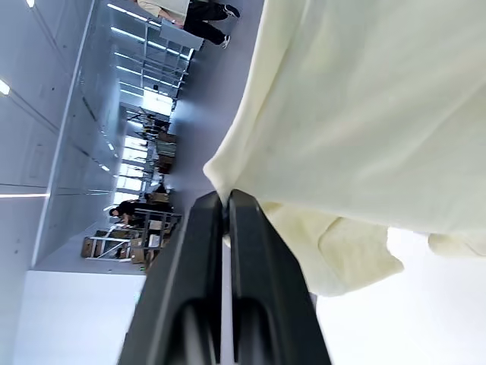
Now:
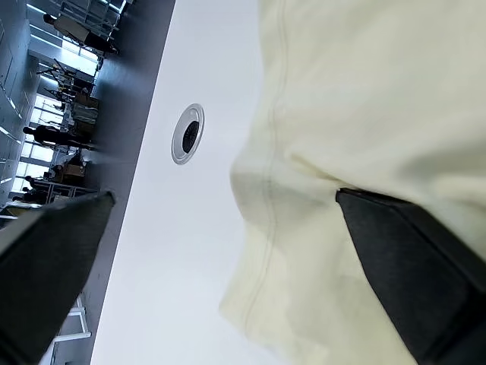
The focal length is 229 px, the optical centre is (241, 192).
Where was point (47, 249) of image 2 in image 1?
on the gripper
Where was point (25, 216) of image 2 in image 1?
on the gripper
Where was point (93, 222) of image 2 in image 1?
on the gripper
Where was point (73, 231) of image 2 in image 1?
on the gripper
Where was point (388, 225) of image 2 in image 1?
on the gripper
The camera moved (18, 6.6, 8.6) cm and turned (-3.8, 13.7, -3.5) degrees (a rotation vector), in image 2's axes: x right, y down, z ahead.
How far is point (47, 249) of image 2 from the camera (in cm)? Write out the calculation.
Same point in image 1: it moves with the camera, so can't triangulate
Depth by eye ≈ 6.0 cm
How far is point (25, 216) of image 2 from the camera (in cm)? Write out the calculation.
Same point in image 1: it moves with the camera, so can't triangulate
Depth by eye ≈ 6.1 cm
